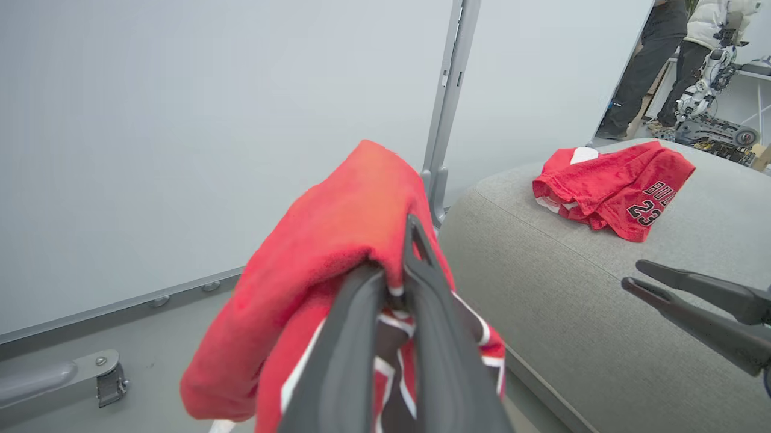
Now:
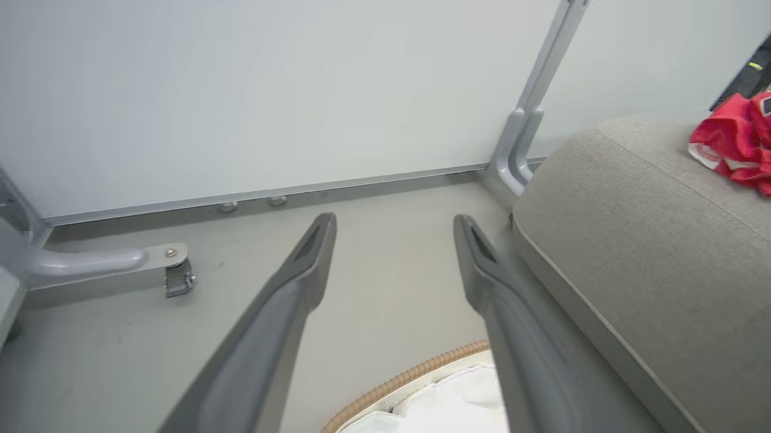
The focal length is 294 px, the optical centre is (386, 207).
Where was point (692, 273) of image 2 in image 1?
[556, 300]
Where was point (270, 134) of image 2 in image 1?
[195, 229]
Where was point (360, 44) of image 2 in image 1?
[269, 144]
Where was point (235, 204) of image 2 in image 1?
[167, 298]
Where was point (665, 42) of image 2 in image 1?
[533, 100]
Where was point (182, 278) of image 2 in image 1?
[115, 384]
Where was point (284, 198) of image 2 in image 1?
[218, 283]
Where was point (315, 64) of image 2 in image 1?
[230, 165]
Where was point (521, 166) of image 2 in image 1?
[440, 215]
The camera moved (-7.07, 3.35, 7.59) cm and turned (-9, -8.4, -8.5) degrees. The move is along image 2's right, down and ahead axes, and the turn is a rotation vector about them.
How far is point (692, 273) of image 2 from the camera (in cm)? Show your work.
Match in image 1: (556, 300)
Lens distortion: too large to triangulate
Depth ≈ 32.7 cm
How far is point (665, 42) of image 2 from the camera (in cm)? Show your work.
Match in image 1: (533, 100)
Lens distortion: too large to triangulate
Depth ≈ 73.1 cm
